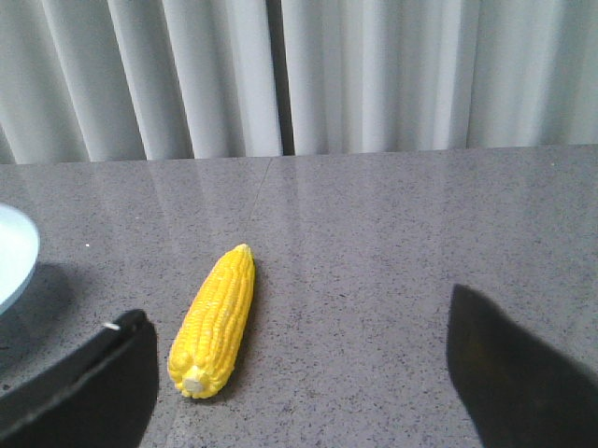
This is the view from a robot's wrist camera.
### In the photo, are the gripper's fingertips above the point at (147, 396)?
yes

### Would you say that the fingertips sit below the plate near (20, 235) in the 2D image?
yes

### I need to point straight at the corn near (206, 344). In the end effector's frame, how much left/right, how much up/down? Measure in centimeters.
7.1 cm left, then 14.2 cm down

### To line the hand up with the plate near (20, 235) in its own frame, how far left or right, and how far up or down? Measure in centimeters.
26.7 cm left, then 10.4 cm down

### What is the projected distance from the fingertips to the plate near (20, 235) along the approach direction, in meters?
0.306 m

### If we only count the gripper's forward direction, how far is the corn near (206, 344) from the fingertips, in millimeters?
189 mm

